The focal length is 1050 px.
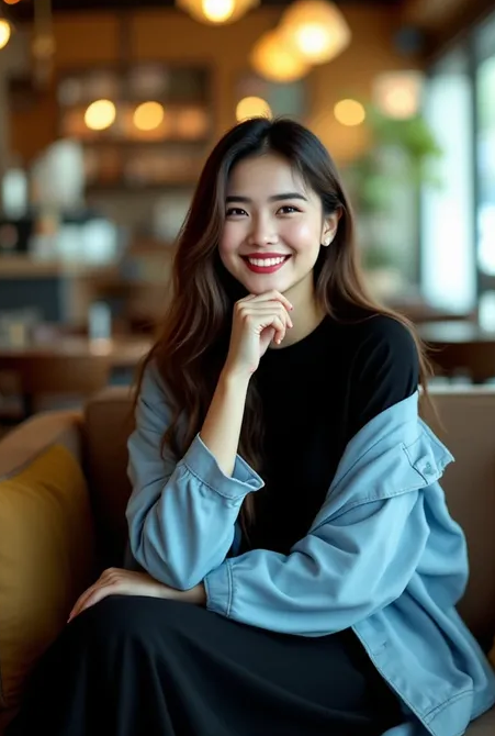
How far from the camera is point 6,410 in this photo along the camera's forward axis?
4.12 m

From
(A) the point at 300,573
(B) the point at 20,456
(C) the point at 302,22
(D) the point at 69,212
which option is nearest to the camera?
(A) the point at 300,573

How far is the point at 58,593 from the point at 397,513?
1.96 feet

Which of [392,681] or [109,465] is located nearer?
[392,681]

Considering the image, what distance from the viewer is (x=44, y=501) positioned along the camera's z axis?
5.93 ft

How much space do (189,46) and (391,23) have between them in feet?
6.35

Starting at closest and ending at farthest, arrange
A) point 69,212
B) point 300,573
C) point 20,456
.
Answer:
point 300,573 → point 20,456 → point 69,212

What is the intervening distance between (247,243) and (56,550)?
0.62m

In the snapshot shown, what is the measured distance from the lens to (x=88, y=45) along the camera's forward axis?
9994mm

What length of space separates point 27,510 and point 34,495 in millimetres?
45

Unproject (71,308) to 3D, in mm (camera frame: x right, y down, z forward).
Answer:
(-1237, -422, 7398)

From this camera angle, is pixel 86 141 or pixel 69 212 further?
pixel 86 141

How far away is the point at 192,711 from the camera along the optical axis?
1.45 m

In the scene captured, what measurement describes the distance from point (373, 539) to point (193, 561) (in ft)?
0.90

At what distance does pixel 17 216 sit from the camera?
7490 millimetres

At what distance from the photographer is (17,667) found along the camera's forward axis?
1.68 metres

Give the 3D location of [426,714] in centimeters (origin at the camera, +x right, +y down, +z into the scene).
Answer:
(27, 52, 156)

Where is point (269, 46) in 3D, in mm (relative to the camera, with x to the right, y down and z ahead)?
(157, -2299, 7507)

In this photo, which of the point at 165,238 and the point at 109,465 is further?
the point at 165,238

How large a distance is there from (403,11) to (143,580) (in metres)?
8.80

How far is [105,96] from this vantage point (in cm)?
1009

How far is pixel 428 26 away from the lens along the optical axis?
9.47 m

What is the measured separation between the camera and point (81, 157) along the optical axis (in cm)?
1011
